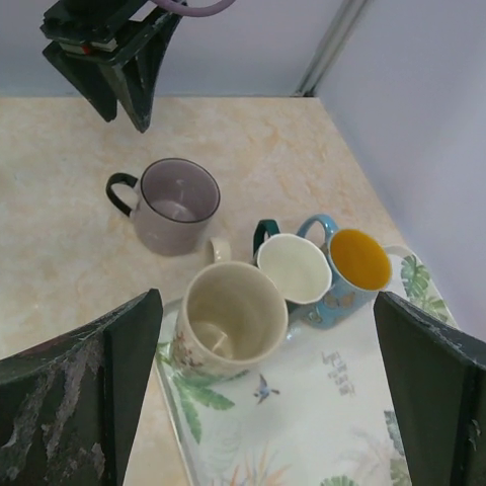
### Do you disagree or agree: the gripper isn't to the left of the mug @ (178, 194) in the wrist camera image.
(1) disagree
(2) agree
(2) agree

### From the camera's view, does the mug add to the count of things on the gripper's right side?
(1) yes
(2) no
(2) no

